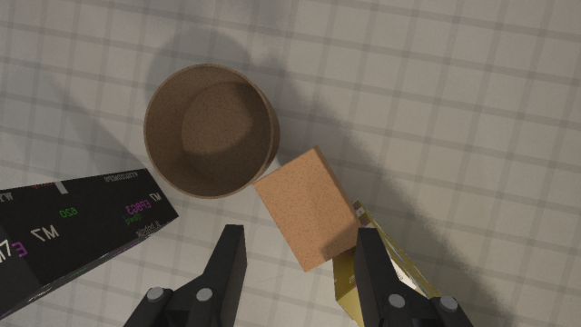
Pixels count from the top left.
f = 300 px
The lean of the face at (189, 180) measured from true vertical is 3 deg.
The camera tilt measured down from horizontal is 83 deg.
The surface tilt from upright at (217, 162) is 90 deg.
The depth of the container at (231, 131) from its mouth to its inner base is 7 cm.
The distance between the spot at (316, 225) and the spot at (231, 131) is 19 cm.
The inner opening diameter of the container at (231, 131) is 12 cm.
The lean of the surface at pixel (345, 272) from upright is 0 deg.
